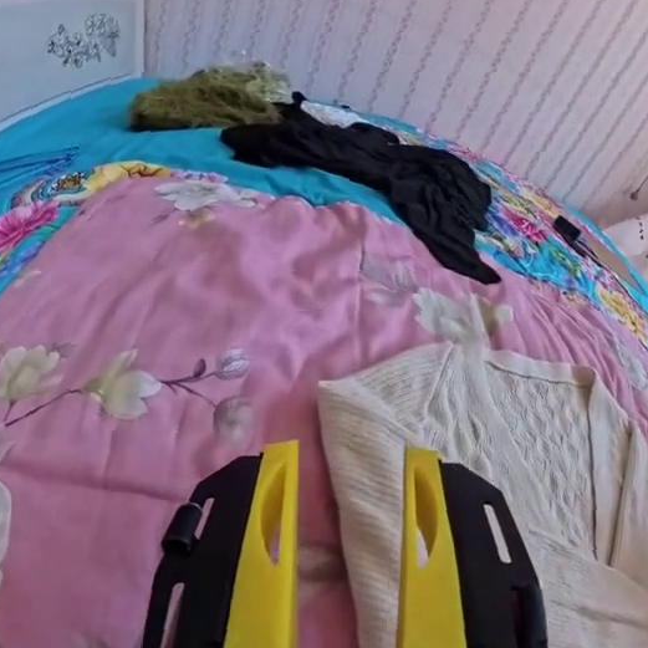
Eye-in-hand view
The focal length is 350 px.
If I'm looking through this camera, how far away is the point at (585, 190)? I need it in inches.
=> Maybe 71 inches.
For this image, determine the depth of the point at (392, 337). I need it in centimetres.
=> Somewhere near 39 centimetres.
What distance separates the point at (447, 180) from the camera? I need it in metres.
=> Around 0.85 metres.
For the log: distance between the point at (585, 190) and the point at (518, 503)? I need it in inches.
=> Roughly 92 inches.
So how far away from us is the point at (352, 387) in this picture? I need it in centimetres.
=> I'd estimate 30 centimetres.
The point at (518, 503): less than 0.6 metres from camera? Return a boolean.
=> true
